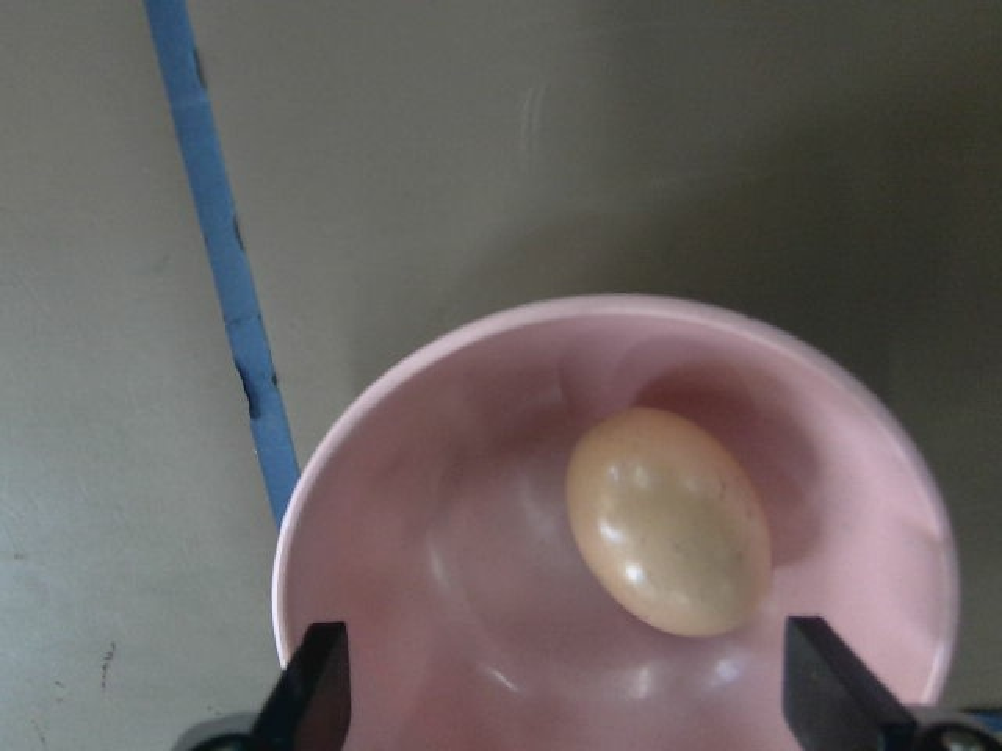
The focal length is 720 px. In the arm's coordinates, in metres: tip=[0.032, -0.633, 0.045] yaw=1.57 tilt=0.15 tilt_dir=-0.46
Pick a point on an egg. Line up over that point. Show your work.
Egg: pixel (669, 528)
Going straight down, the gripper lands at: (560, 558)
Offset right in the image ≈ 0.023 m
Offset up in the image ≈ 0.025 m
Image right, in the arm's axes = (cos(yaw), sin(yaw)) = (cos(1.57), sin(1.57)) = (0.001, 1.000)
Image up, in the arm's axes = (-sin(yaw), cos(yaw)) = (-1.000, 0.001)
Move = offset right · image right + offset up · image up = 0.023 · (0.001, 1.000) + 0.025 · (-1.000, 0.001) = (-0.025, 0.023) m
New position = tip + move = (0.032, -0.633) + (-0.025, 0.023) = (0.007, -0.610) m
Distance to move = √((-0.025)² + 0.023²) = 0.034 m
Lined up before moving (within 0.02 m)? 0.034 ≥ 0.02, so no
